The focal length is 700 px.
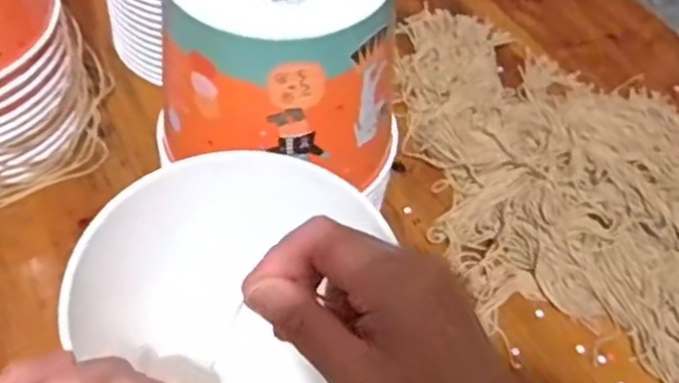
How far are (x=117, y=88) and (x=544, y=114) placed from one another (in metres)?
0.36

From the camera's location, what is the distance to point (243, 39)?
0.36m

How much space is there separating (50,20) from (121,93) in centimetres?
10.7

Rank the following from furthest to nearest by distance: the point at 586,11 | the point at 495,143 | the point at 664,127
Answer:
the point at 586,11
the point at 664,127
the point at 495,143

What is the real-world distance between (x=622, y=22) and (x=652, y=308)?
323 millimetres

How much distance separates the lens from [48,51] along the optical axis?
0.49 m

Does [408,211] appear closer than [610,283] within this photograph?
No

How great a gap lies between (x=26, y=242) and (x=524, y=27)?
1.597 feet

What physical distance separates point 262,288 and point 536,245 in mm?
276

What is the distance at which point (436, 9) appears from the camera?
674 millimetres

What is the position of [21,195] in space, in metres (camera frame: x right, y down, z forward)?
(-0.242, 0.003, 0.523)

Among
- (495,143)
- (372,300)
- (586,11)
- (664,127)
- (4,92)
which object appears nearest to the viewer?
(372,300)

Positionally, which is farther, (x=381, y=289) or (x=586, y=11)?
(x=586, y=11)

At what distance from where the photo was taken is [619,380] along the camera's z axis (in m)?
0.47

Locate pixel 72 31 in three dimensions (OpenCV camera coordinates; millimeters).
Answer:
(-206, -123, 529)

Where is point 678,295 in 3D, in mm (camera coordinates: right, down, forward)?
(232, 71, 497)

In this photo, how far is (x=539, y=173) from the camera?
0.52 metres

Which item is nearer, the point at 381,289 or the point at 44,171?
the point at 381,289

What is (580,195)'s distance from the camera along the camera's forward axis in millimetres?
520

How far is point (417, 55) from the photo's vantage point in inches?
24.79

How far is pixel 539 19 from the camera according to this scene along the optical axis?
2.271 feet

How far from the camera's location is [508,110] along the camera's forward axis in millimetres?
564

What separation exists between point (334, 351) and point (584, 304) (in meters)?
0.27
